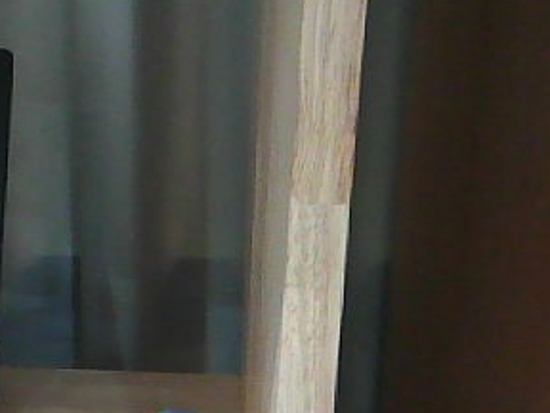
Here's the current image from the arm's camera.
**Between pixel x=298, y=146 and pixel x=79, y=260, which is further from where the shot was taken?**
pixel x=79, y=260

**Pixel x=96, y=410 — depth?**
55.9 cm

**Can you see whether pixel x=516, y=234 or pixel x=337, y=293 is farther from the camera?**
pixel x=516, y=234

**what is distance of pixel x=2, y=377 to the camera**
58.5 cm

